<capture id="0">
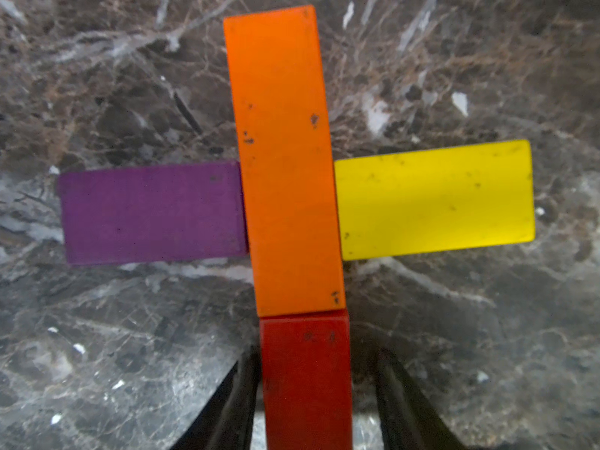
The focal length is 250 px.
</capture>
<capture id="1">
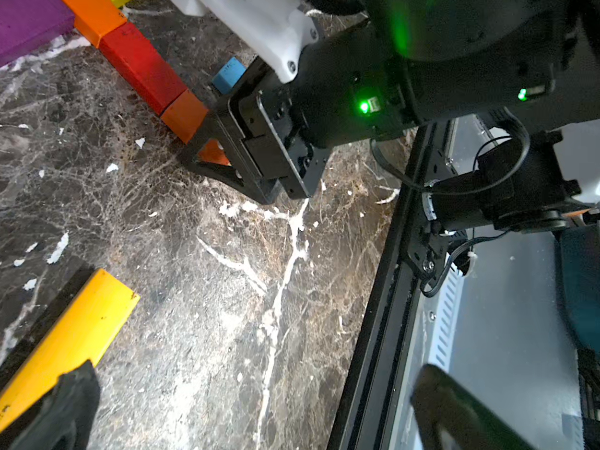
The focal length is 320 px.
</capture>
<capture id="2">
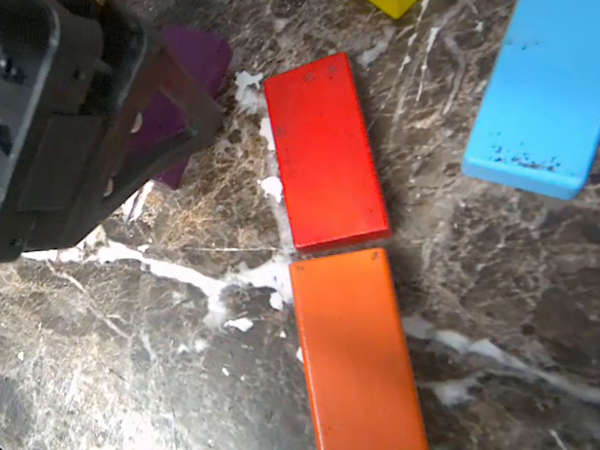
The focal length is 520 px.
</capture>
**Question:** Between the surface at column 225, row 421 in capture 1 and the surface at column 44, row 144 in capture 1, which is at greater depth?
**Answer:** the surface at column 225, row 421 in capture 1

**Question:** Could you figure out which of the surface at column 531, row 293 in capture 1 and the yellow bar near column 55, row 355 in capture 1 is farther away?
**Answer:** the surface at column 531, row 293 in capture 1

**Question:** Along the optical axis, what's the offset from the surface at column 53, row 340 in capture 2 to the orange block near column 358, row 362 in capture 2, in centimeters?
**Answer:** -4 cm

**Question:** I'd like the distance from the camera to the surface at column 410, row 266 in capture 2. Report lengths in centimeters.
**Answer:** 19 cm

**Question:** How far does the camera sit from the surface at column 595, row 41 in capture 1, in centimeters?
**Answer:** 12 cm

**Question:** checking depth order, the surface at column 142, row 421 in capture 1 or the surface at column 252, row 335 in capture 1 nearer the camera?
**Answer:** the surface at column 142, row 421 in capture 1

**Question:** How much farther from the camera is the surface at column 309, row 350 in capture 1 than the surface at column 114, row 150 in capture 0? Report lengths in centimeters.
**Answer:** 19 cm

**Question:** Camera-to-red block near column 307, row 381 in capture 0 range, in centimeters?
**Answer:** 8 cm

